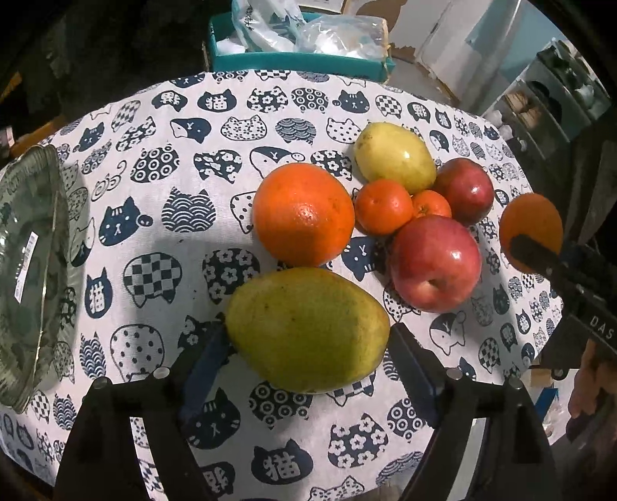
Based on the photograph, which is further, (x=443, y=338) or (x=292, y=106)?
(x=292, y=106)

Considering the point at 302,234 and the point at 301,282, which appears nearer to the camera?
the point at 301,282

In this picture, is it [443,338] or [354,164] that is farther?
[354,164]

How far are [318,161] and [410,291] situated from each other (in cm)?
13.7

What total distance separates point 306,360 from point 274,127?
20.1 centimetres

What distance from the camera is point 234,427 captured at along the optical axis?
0.11 m

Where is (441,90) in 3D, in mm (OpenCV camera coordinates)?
(933, -1137, 1192)

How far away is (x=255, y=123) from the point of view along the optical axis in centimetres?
19.7

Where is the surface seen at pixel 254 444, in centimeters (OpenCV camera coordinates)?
(-3.4, 12.1, 11.0)

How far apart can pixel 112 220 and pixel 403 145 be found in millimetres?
230

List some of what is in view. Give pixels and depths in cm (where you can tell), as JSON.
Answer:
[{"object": "clear glass plate", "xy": [28, 270]}, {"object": "teal box", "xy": [304, 60], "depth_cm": 30.8}, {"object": "yellow-green mango", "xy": [393, 156], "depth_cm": 17.2}, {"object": "large green-yellow mango", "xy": [308, 329], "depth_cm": 8.6}]

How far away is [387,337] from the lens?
100 millimetres

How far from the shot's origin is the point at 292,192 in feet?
0.41

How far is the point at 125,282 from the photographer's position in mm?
118

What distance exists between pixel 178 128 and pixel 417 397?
0.796 feet

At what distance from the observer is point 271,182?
129 millimetres

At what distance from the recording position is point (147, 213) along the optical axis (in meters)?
0.14

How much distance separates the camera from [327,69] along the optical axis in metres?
0.34
